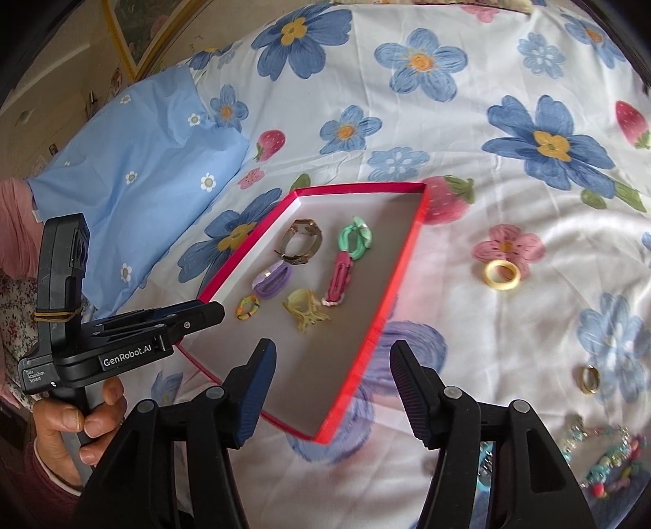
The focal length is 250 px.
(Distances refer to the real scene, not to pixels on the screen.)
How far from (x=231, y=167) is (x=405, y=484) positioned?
29.65 inches

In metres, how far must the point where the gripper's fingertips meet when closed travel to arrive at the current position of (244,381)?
0.056

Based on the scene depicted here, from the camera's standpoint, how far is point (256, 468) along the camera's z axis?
0.147 metres

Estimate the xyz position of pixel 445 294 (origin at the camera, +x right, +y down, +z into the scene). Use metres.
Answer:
(0.102, 0.014, 0.205)

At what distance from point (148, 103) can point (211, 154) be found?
0.395 metres

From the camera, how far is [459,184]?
0.304 meters

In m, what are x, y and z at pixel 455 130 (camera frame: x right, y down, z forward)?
(0.241, -0.285, 0.375)

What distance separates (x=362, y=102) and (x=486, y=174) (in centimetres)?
31.1

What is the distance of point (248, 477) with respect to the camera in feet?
0.462

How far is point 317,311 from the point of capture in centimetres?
21.1

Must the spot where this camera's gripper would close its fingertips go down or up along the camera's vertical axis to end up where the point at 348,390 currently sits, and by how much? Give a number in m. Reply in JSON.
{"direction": "down", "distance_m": 0.036}

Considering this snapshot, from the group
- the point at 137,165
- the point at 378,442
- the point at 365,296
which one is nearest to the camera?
the point at 378,442

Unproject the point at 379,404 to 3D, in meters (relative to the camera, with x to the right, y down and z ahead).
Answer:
(0.035, 0.091, 0.162)

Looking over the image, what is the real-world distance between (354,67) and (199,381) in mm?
599

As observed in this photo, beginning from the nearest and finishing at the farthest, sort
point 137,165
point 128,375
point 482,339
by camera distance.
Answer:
point 482,339, point 128,375, point 137,165

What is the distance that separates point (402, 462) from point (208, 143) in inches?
31.31

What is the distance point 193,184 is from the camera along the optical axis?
549 mm

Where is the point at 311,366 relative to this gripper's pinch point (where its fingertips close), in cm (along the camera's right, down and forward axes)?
(-1.7, 3.5, 6.6)

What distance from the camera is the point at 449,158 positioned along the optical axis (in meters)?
0.347

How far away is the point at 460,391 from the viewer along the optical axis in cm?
7.3

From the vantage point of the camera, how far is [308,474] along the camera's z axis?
0.452ft

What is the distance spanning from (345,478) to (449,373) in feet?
0.344

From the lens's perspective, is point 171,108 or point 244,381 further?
point 171,108

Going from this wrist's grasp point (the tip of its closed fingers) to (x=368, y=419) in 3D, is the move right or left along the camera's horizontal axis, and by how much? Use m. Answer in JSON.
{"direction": "right", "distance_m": 0.026}

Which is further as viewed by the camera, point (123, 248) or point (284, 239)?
point (123, 248)

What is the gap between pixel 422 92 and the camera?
0.366m
